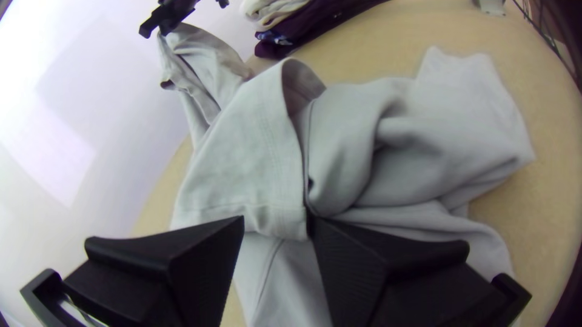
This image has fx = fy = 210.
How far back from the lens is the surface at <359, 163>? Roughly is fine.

8 centimeters

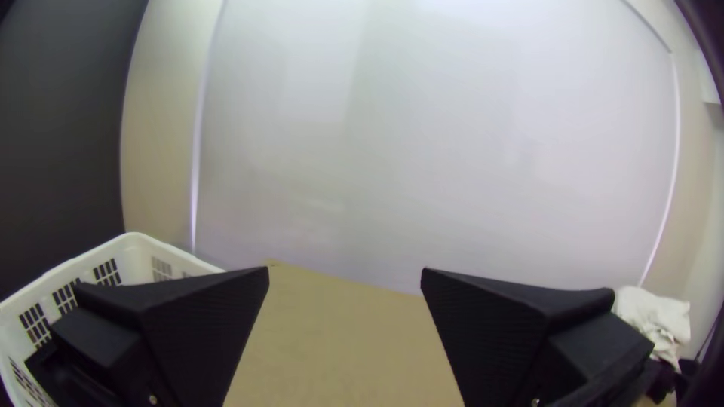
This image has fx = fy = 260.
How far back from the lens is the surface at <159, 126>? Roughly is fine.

76 centimeters

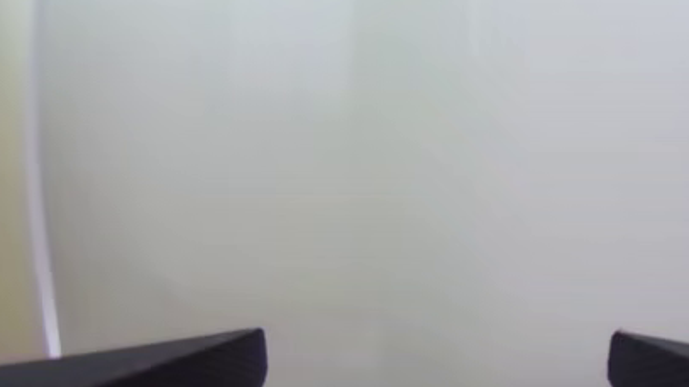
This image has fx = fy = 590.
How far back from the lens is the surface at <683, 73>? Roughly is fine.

54 centimeters

